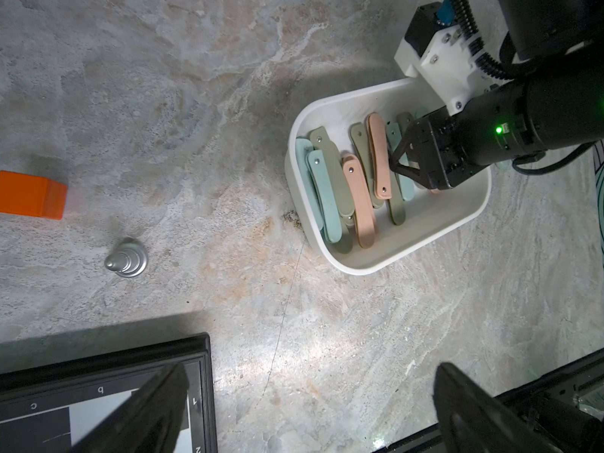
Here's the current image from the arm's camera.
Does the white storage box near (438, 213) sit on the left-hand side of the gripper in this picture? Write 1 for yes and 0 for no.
0

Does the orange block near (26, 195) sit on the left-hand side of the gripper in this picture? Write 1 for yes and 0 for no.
1

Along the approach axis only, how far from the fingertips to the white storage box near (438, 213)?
Approximately 24.7 centimetres.

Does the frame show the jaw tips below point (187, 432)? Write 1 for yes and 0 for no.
0.

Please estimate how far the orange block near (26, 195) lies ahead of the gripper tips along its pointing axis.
About 11.8 centimetres.

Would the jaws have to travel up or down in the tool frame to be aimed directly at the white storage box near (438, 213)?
Down.

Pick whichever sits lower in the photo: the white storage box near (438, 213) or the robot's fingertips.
The robot's fingertips.

